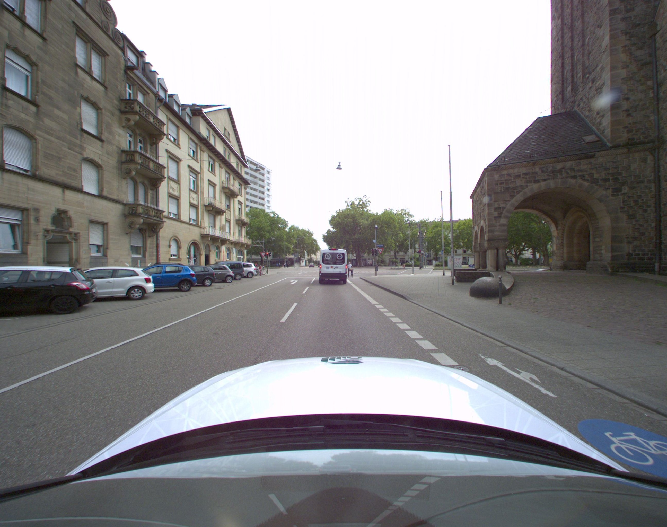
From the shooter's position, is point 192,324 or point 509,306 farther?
point 509,306

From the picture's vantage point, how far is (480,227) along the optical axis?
57.3ft

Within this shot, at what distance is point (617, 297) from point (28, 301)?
18179 mm

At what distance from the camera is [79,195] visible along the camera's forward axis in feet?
47.2

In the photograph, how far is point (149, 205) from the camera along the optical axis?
20.1 m

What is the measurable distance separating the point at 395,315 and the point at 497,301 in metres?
4.06

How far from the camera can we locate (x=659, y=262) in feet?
39.0

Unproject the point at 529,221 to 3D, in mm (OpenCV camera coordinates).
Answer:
(44001, -9259, 57462)

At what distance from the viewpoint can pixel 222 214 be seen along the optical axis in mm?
34574

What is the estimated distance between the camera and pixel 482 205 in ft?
53.9

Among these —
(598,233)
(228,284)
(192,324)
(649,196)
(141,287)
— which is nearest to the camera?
(192,324)

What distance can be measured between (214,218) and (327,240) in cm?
4263

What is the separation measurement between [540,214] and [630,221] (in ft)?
23.1

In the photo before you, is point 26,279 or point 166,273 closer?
point 26,279

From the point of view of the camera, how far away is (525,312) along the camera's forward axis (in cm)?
697

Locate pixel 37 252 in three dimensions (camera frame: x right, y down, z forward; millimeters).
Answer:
(-14767, -477, 12275)

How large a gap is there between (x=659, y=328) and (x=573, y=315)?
57.2 inches

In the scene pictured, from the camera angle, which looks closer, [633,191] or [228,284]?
[633,191]

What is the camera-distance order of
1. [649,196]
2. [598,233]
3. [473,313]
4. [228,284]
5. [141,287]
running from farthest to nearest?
[228,284], [598,233], [649,196], [141,287], [473,313]

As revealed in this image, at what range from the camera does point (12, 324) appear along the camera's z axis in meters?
6.57

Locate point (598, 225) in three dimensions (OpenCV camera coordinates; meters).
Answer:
(14.25, -1.98, 13.67)

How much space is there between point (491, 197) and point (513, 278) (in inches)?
216

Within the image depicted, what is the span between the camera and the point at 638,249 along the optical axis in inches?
483
